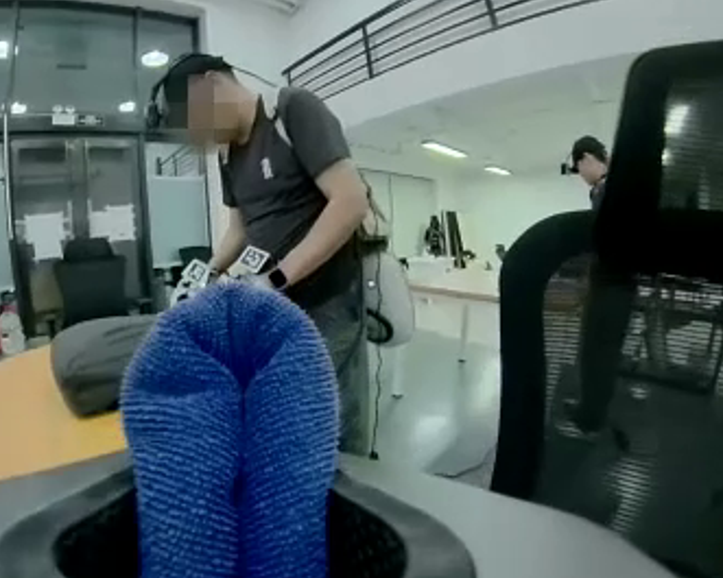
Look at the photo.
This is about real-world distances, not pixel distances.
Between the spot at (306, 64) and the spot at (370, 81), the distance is one hundred thirty-one centimetres.
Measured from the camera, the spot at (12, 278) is two hundred twenty-eight centimetres away.
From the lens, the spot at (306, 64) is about four hundred twenty-eight centimetres away.
